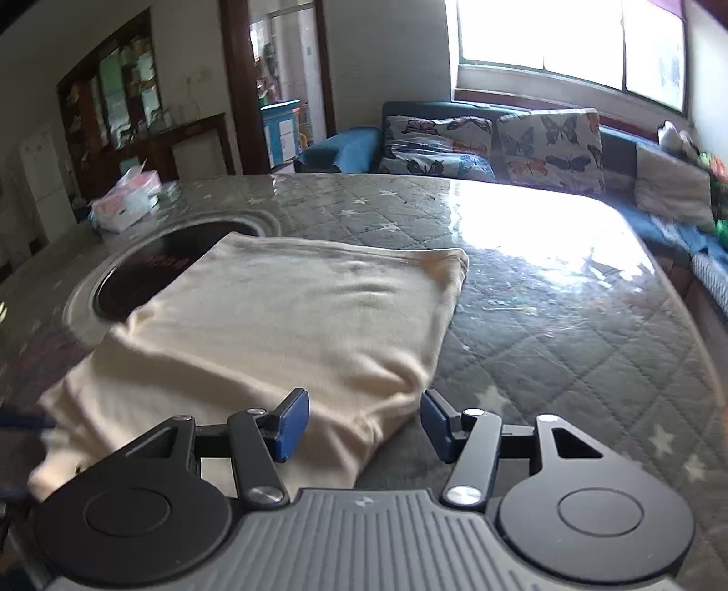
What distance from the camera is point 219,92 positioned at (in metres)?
2.021

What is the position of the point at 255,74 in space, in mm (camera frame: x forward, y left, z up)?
(2053, 861, 1897)

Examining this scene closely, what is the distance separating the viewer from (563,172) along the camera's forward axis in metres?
1.449

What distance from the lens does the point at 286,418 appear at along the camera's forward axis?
10.0 centimetres

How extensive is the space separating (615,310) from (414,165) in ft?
4.931

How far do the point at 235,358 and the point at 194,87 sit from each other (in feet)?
9.526

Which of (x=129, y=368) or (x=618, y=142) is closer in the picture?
(x=129, y=368)

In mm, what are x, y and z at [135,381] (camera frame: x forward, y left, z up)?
(205, 169, -48)

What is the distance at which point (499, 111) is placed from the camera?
1543 millimetres

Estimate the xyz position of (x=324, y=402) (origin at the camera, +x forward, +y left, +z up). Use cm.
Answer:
(19.0, 2.3, -5.0)

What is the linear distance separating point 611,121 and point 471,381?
2530 mm

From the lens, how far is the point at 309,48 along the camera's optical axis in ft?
10.864

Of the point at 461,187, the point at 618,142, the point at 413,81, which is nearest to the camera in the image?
the point at 461,187

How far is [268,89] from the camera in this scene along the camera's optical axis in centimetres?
308.5

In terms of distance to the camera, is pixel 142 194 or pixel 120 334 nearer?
pixel 120 334

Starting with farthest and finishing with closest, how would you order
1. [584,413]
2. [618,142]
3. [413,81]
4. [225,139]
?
[225,139]
[413,81]
[618,142]
[584,413]

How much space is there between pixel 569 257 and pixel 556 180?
60.88 inches

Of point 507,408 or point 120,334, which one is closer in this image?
point 507,408

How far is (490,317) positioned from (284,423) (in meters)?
0.197

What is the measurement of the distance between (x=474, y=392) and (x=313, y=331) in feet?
0.390

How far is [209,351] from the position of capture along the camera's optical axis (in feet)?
0.763

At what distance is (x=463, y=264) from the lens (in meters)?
0.289

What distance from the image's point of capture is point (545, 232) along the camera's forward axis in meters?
0.360
